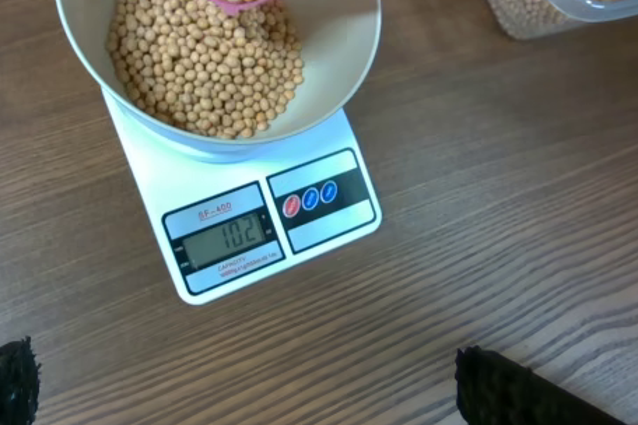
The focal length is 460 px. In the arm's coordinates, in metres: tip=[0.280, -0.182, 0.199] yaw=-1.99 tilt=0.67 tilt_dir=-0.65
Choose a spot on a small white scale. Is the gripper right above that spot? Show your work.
Small white scale: pixel (249, 215)
Spot straight below the gripper: (197, 321)
Offset right in the image ~ 0.031 m
Offset up in the image ~ 0.068 m
Image right, in the arm's axes = (cos(yaw), sin(yaw)) = (cos(-1.99), sin(-1.99)) = (-0.407, -0.913)
Image up, in the arm's axes = (-sin(yaw), cos(yaw)) = (0.913, -0.407)
Move = offset right * image right + offset up * image up = 0.031 * (-0.407, -0.913) + 0.068 * (0.913, -0.407) = (0.049, -0.056) m
Goal = tip + move = (0.280, -0.182) + (0.049, -0.056) = (0.329, -0.238) m
Distance to move = sqrt(0.049**2 + (-0.056)**2) = 0.074 m
Lined up (within 0.02 m)? 0.074 >= 0.02, so no
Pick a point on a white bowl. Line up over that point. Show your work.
White bowl: pixel (333, 4)
Spot straight below the gripper: (197, 321)
Offset right in the image ~ 0.071 m
Offset up in the image ~ 0.192 m
Image right, in the arm's axes = (cos(yaw), sin(yaw)) = (cos(-1.99), sin(-1.99)) = (-0.407, -0.913)
Image up, in the arm's axes = (-sin(yaw), cos(yaw)) = (0.913, -0.407)
Move = offset right * image right + offset up * image up = 0.071 * (-0.407, -0.913) + 0.192 * (0.913, -0.407) = (0.146, -0.143) m
Goal = tip + move = (0.280, -0.182) + (0.146, -0.143) = (0.426, -0.325) m
Distance to move = sqrt(0.146**2 + (-0.143)**2) = 0.204 m
Lined up already (within 0.02 m)? 0.204 >= 0.02, so no
